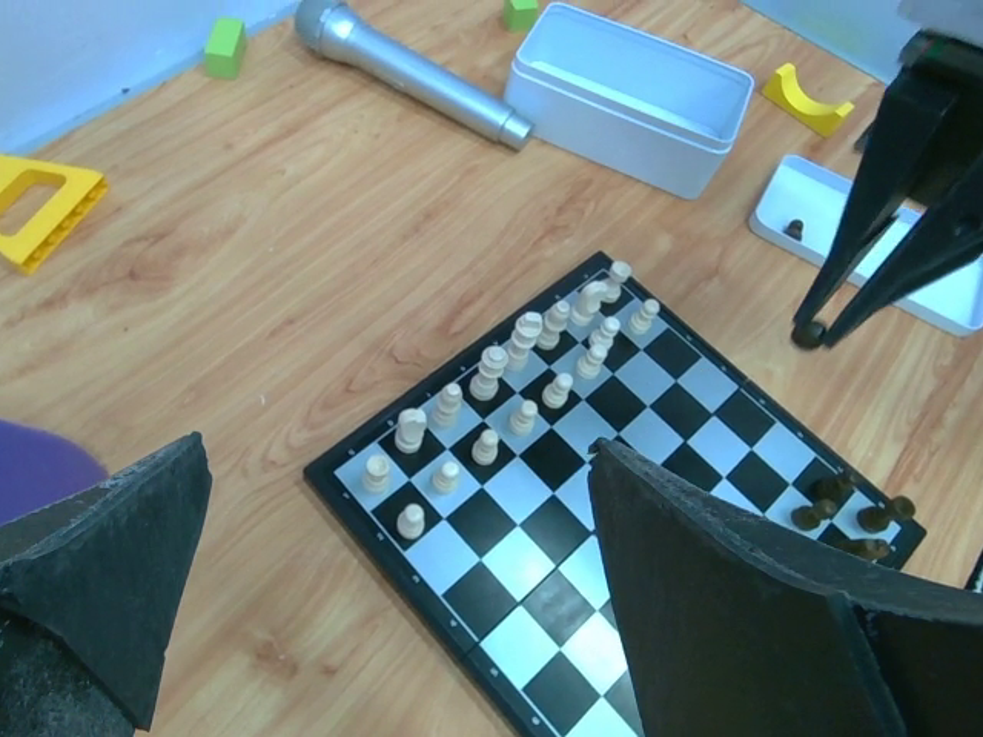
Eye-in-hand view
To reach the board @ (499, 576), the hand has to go right.
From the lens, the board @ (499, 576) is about 383 millimetres away.
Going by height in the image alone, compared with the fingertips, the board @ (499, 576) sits lower.
